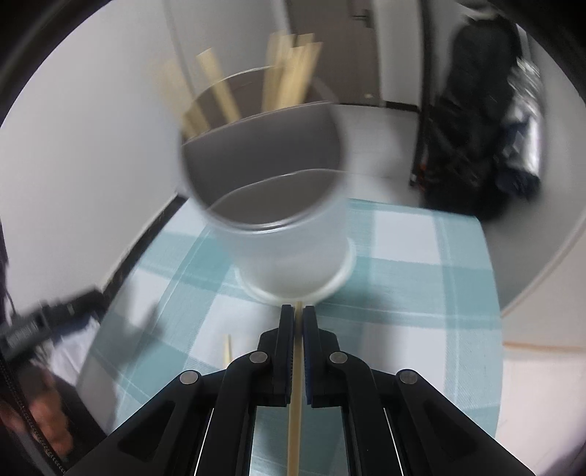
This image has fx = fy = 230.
The difference in camera distance, the point at (432, 201) minus the point at (345, 171), is 27.8 cm.
Between the point at (432, 201) and the point at (352, 118), the distance is 162.7 cm.
From where the picture was taken, the point at (392, 383) is about 6.6 cm away.
Of the point at (403, 152) and the point at (352, 118), the one with the larger depth is the point at (352, 118).
